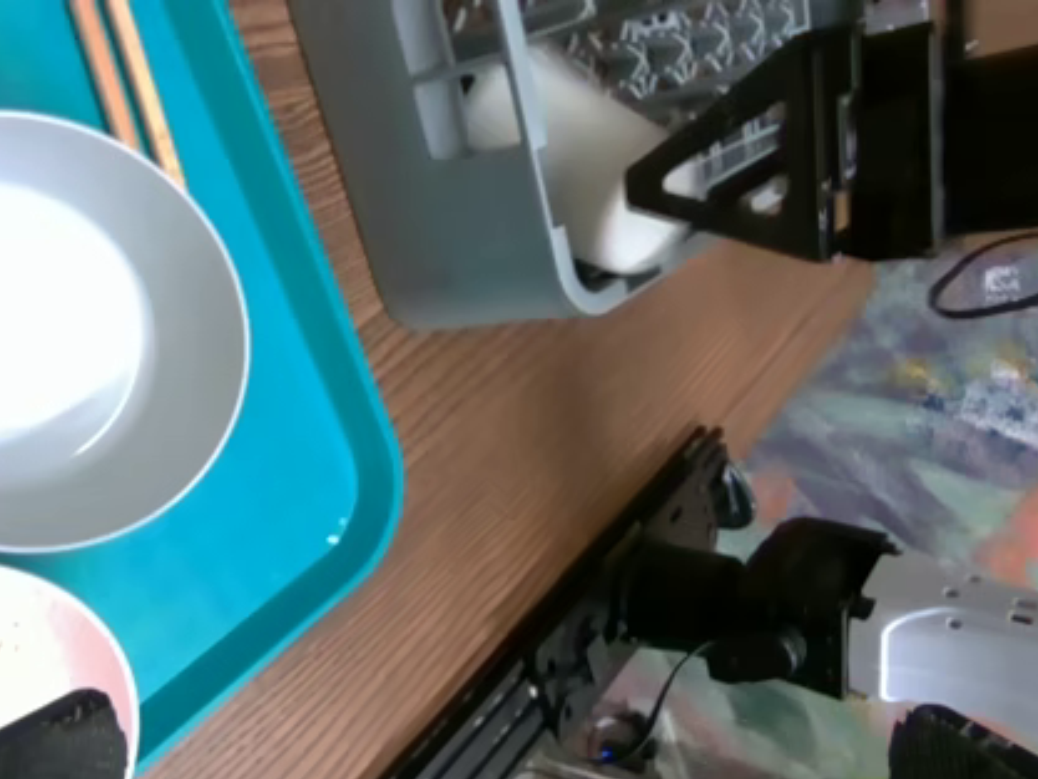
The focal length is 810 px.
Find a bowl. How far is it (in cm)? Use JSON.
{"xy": [6, 319], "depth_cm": 25.2}
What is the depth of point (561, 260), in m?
0.308
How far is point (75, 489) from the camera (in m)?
0.256
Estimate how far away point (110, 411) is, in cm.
27.6
